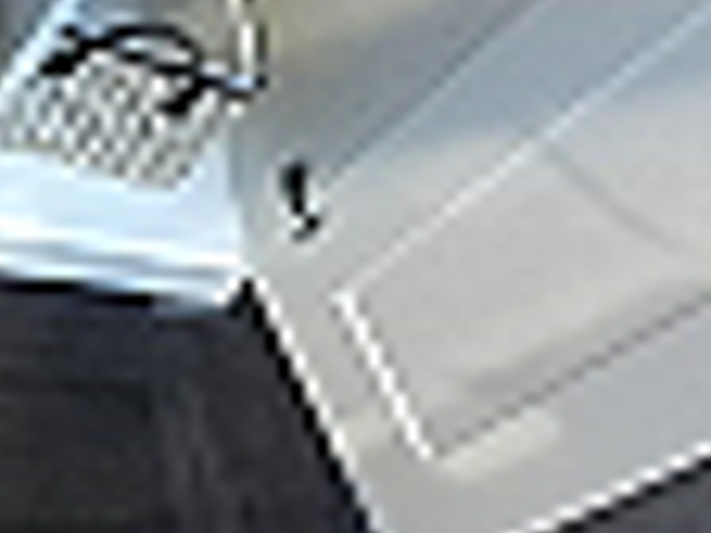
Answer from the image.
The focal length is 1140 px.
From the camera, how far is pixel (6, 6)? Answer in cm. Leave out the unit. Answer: 89.9
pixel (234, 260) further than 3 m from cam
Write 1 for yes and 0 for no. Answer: 0
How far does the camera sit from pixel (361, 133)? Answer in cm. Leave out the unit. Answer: 119.1
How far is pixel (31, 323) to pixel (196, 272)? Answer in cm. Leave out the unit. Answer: 20.1
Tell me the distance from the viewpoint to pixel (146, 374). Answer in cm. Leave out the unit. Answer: 121.2
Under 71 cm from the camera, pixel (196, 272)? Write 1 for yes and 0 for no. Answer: 0
